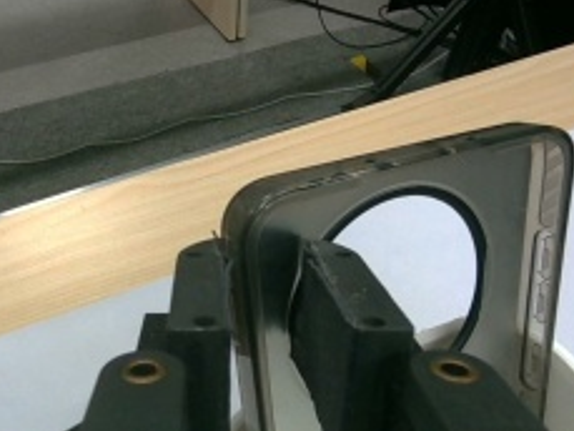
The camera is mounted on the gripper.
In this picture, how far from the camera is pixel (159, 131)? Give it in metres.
1.406

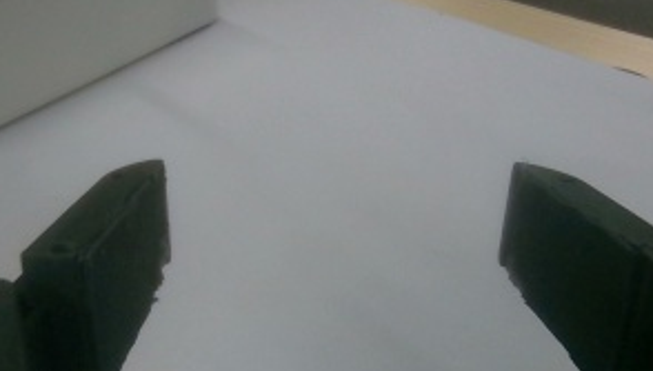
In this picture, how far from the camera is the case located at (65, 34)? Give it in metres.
0.341

